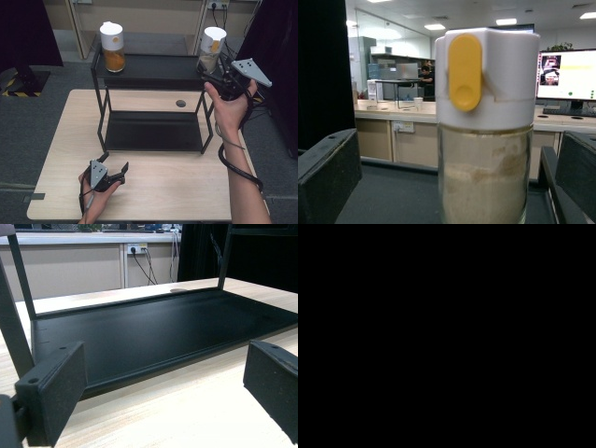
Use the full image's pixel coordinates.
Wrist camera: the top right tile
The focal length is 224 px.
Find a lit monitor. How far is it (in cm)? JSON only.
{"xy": [590, 73], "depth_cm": 149.2}
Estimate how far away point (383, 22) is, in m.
4.746
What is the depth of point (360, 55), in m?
4.438
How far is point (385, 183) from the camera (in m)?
0.210
